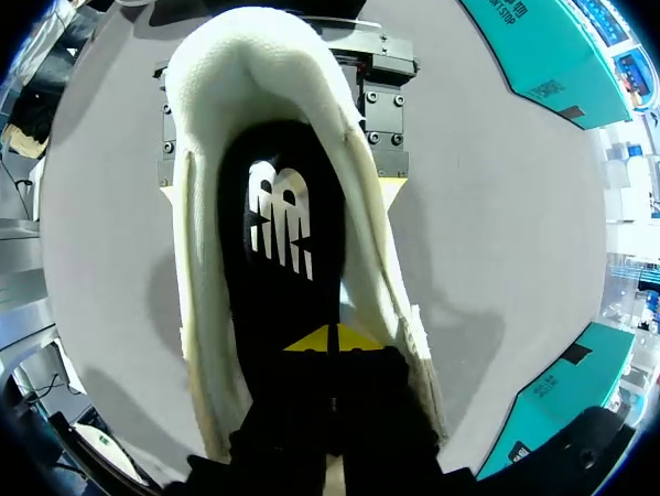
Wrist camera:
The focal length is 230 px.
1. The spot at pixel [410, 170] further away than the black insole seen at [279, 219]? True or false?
true
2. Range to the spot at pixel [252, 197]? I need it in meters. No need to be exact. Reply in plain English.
Looking through the camera, the spot at pixel [252, 197] is about 0.10 meters away.
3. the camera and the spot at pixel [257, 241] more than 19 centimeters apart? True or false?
false
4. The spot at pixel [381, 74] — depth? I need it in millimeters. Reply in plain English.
The spot at pixel [381, 74] appears at a camera distance of 84 millimeters.
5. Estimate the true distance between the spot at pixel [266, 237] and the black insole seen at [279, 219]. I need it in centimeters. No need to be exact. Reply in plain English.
A straight line from the spot at pixel [266, 237] to the black insole seen at [279, 219] would be 1 centimeter long.
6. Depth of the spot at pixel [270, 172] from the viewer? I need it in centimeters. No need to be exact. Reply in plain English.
The depth of the spot at pixel [270, 172] is 10 centimeters.
